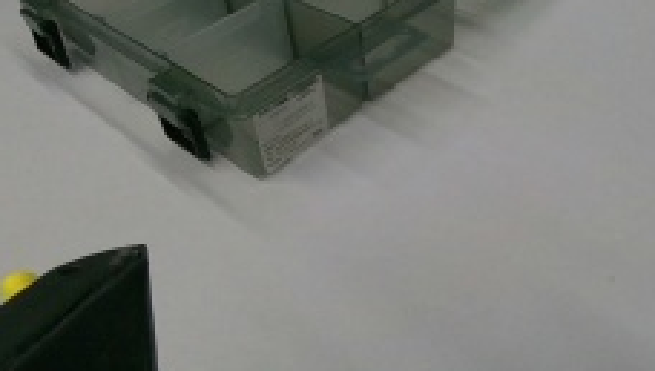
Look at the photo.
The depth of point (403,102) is 11in.
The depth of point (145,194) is 10in.
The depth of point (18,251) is 10in.
